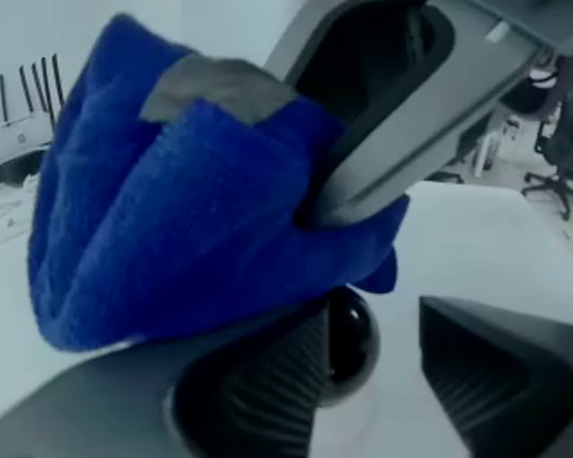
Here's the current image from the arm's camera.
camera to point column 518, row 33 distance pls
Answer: Estimated at 5.9 cm.
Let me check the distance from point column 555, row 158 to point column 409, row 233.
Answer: Approximately 181.7 cm.
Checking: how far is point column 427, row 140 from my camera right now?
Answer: Its depth is about 7.9 cm.
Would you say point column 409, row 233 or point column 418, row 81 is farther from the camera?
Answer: Point column 409, row 233 lies farther out.
